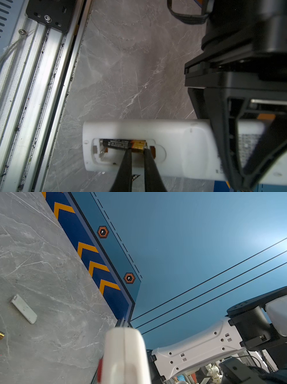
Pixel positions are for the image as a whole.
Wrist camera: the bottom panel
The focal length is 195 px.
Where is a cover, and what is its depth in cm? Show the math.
Location: (23, 309)
Endpoints: (13, 296), (35, 321)
Size in the image = sqrt((35 - 13)^2 + (321 - 296)^2) = 33 px
True size ≈ 6.2 cm
Depth = focal length * true size / size in the image = 195 * 6.2 / 33 = 36.6 cm
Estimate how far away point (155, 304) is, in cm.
78.9
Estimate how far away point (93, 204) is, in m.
0.731
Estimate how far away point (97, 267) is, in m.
0.795
